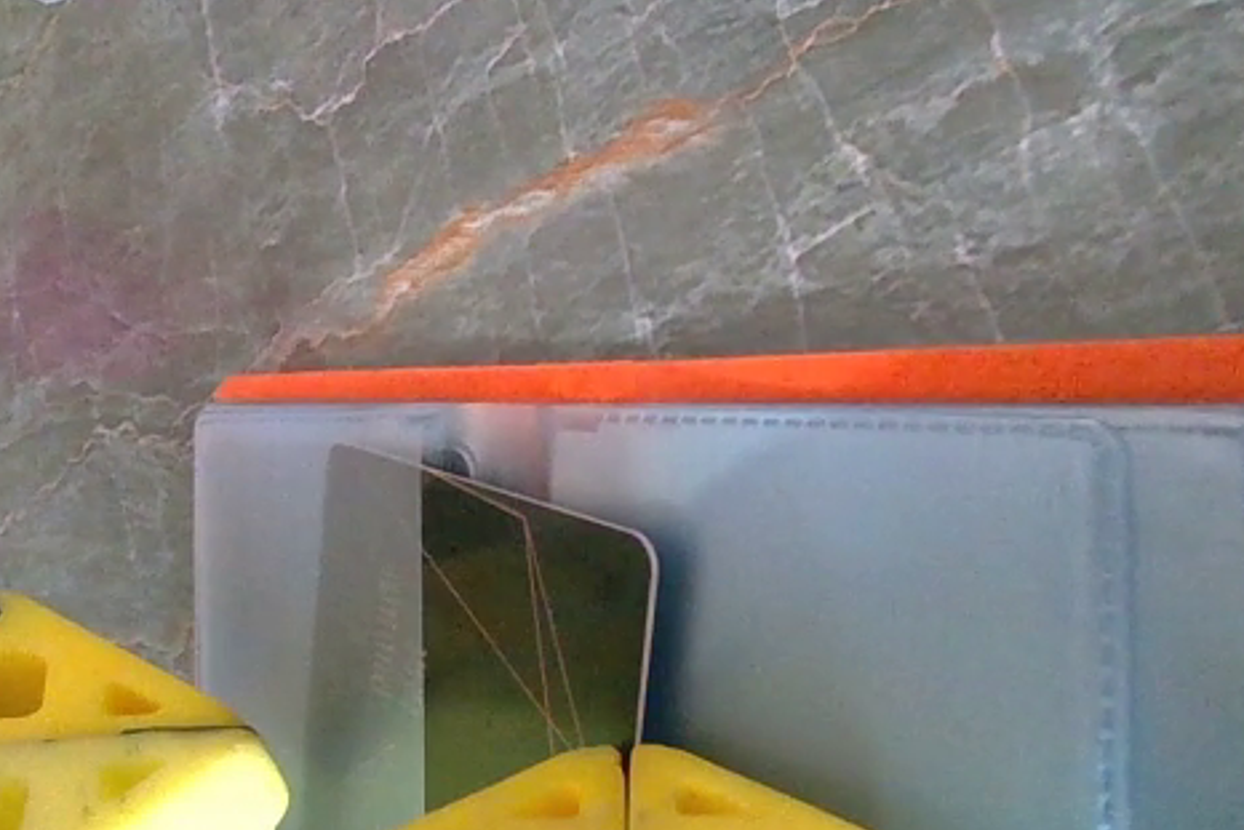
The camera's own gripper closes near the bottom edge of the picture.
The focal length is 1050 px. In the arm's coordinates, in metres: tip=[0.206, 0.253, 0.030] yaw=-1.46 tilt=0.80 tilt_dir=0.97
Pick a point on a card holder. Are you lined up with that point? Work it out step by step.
Card holder: at (916, 580)
Going straight down, the gripper lands at: (737, 758)
Gap right in the image ~ 0.022 m
Gap up in the image ~ 0.021 m
Image right, in the arm's axes = (cos(yaw), sin(yaw)) = (cos(-1.46), sin(-1.46)) = (0.111, -0.994)
Image up, in the arm's axes = (-sin(yaw), cos(yaw)) = (0.994, 0.111)
Move = gap right * image right + gap up * image up = 0.022 * (0.111, -0.994) + 0.021 * (0.994, 0.111) = (0.023, -0.020) m
Goal = tip + move = (0.206, 0.253) + (0.023, -0.020) = (0.229, 0.233) m
Distance to move = sqrt(0.023**2 + (-0.020)**2) = 0.030 m
Lined up (within 0.02 m)? 0.030 >= 0.02, so no
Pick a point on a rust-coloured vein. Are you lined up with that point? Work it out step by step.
Rust-coloured vein: at (540, 190)
Going straight down, the gripper lands at: (737, 758)
Gap right in the image ~ -0.025 m
Gap up in the image ~ 0.062 m
Image right, in the arm's axes = (cos(yaw), sin(yaw)) = (cos(-1.46), sin(-1.46)) = (0.111, -0.994)
Image up, in the arm's axes = (-sin(yaw), cos(yaw)) = (0.994, 0.111)
Move = gap right * image right + gap up * image up = -0.025 * (0.111, -0.994) + 0.062 * (0.994, 0.111) = (0.059, 0.032) m
Goal = tip + move = (0.206, 0.253) + (0.059, 0.032) = (0.265, 0.285) m
Distance to move = sqrt(0.059**2 + 0.032**2) = 0.067 m
Lined up (within 0.02 m)? 0.067 >= 0.02, so no
